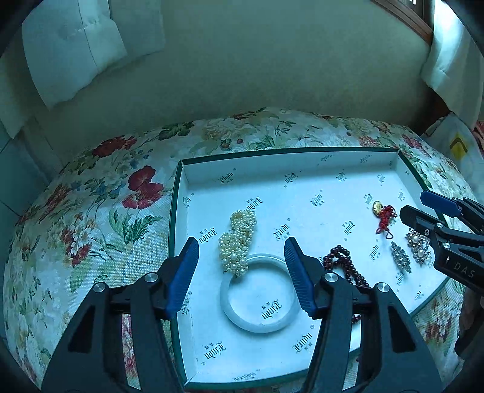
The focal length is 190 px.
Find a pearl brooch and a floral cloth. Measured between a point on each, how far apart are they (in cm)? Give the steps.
Pearl brooch: pixel (234, 245), depth ≈ 15.3 cm
Floral cloth: pixel (98, 224), depth ≈ 18.4 cm
Gap in the image plane ≈ 17.7 cm
Depth gap = 18.4 - 15.3 = 3.1 cm
Straight-line distance = sqrt(gap in the image plane^2 + depth gap^2) = sqrt(17.7^2 + 3.1^2) = 18.0 cm
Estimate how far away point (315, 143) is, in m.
0.272
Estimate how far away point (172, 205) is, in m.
0.162
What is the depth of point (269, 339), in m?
0.117
